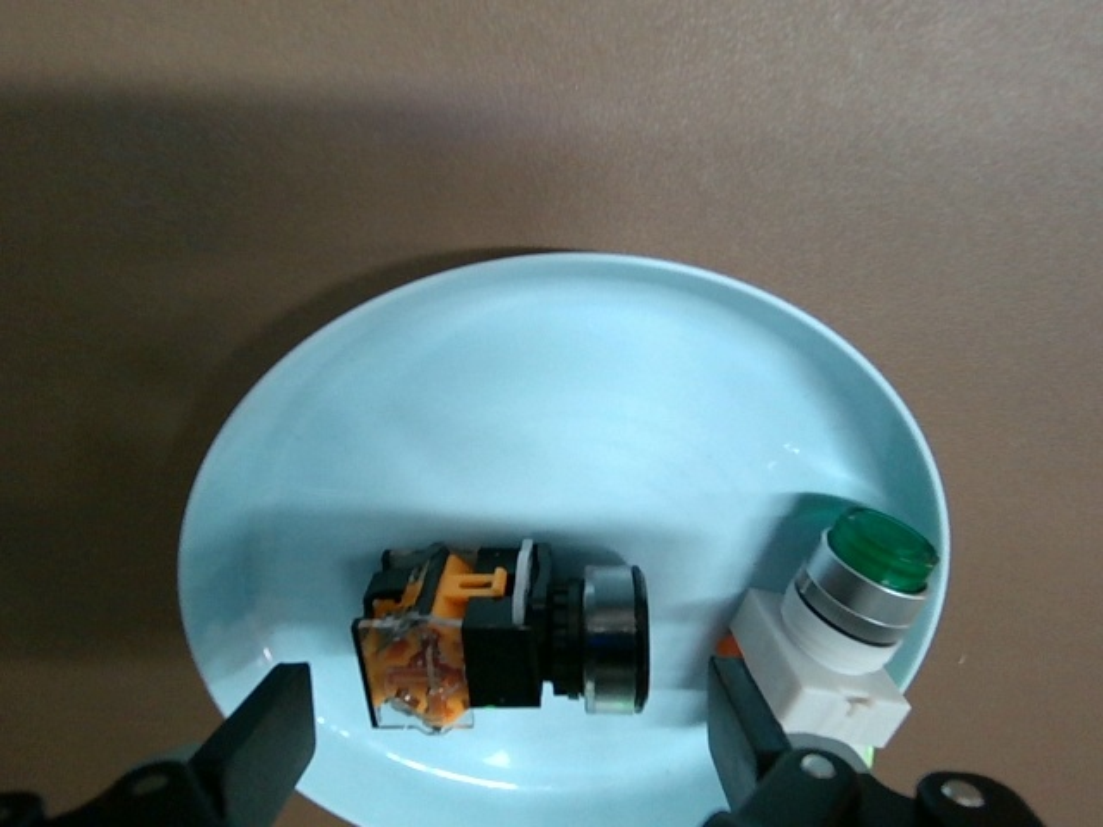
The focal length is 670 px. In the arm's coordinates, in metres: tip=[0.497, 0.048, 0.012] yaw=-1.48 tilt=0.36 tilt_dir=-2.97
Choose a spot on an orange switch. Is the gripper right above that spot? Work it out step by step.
Orange switch: at (500, 638)
Spot straight below the gripper: (515, 673)
Offset right in the picture ≈ -0.002 m
Offset up in the picture ≈ 0.020 m
Picture right, in the arm's axes = (cos(yaw), sin(yaw)) = (cos(-1.48), sin(-1.48)) = (0.091, -0.996)
Picture up, in the arm's axes = (-sin(yaw), cos(yaw)) = (0.996, 0.091)
Move = offset right * picture right + offset up * picture up = -0.002 * (0.091, -0.996) + 0.020 * (0.996, 0.091) = (0.020, 0.004) m
Target = tip + move = (0.497, 0.048) + (0.020, 0.004) = (0.517, 0.052) m
Length of the move = sqrt(0.020^2 + 0.004^2) = 0.02040 m
Lined up (within 0.02 m)? 0.02040 >= 0.02, so no
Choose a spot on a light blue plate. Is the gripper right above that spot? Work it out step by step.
Light blue plate: at (569, 398)
Spot straight below the gripper: (515, 673)
Offset right in the picture ≈ 0.015 m
Offset up in the picture ≈ 0.065 m
Picture right, in the arm's axes = (cos(yaw), sin(yaw)) = (cos(-1.48), sin(-1.48)) = (0.091, -0.996)
Picture up, in the arm's axes = (-sin(yaw), cos(yaw)) = (0.996, 0.091)
Move = offset right * picture right + offset up * picture up = 0.015 * (0.091, -0.996) + 0.065 * (0.996, 0.091) = (0.066, -0.009) m
Target = tip + move = (0.497, 0.048) + (0.066, -0.009) = (0.563, 0.039) m
Length of the move = sqrt(0.066^2 + (-0.009)^2) = 0.067 m
Lined up (within 0.02 m)? 0.067 >= 0.02, so no
